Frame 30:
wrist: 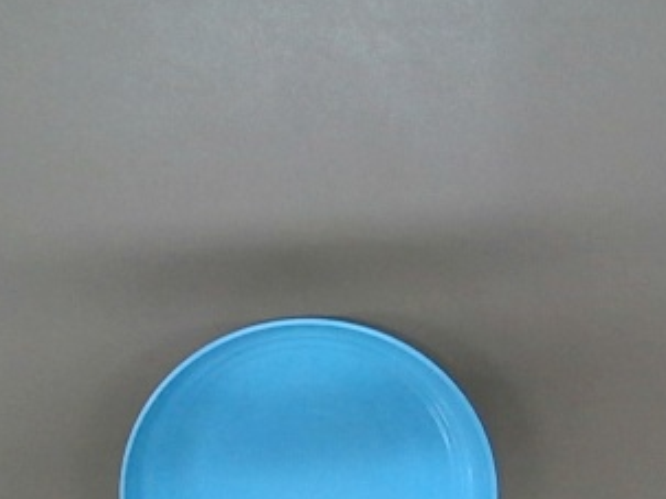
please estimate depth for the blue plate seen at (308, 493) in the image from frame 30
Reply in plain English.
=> The blue plate seen at (308, 493) in the image from frame 30 sits about 18.1 in away.
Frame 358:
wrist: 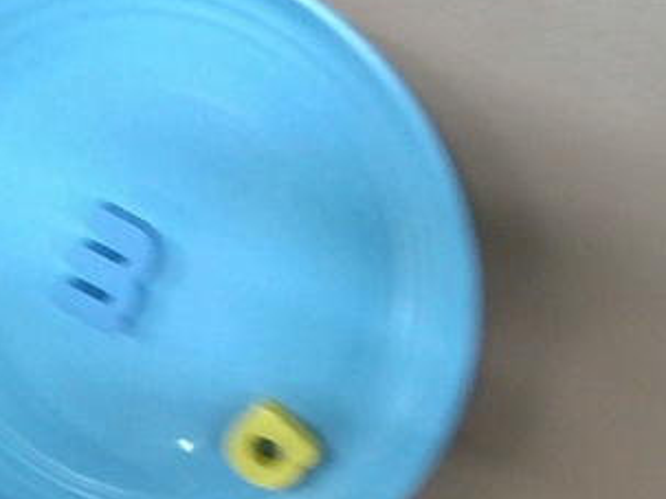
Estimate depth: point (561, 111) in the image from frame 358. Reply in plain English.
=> About 9.2 in.
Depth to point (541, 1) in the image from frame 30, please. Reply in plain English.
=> It's roughly 16.8 in from the lens.
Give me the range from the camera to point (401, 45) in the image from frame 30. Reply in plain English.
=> 17.0 in, roughly.
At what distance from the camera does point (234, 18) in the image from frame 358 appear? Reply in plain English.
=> I'd say 9.1 in.
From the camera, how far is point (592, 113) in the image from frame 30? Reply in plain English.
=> Its depth is about 17.1 in.
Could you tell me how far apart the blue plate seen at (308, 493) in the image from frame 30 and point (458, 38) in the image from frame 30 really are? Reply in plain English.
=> It comes to 9.9 in.
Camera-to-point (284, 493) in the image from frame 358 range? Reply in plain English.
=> It's 10.4 in away.
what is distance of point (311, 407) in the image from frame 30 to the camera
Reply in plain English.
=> Depth: 17.8 in.
